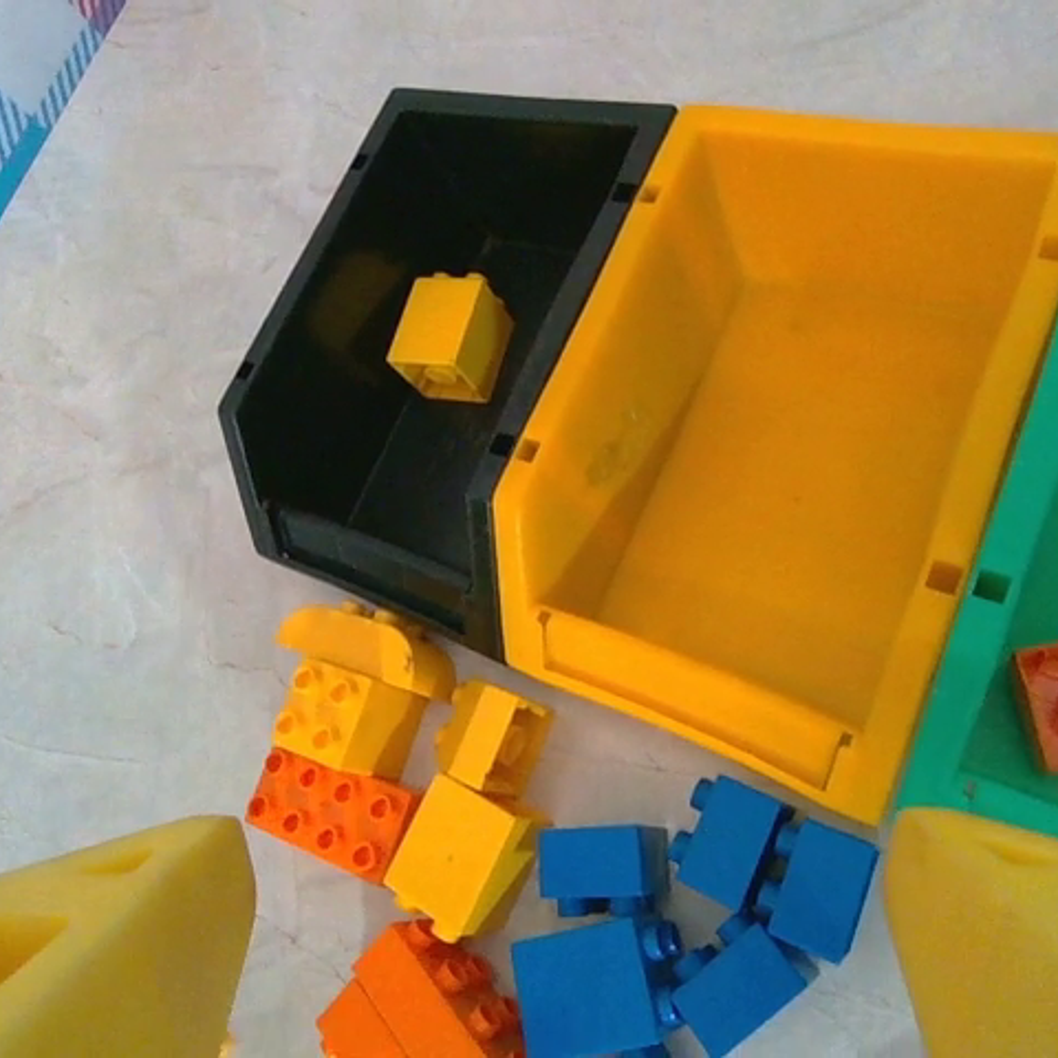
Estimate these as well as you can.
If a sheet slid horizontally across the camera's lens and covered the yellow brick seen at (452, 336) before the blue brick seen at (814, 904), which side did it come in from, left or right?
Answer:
left
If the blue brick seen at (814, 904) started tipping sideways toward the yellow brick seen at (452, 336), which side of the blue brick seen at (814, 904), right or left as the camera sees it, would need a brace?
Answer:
left
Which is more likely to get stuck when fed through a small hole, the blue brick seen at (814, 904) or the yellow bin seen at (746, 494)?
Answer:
the yellow bin
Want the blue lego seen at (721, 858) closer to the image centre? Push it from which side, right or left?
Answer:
right
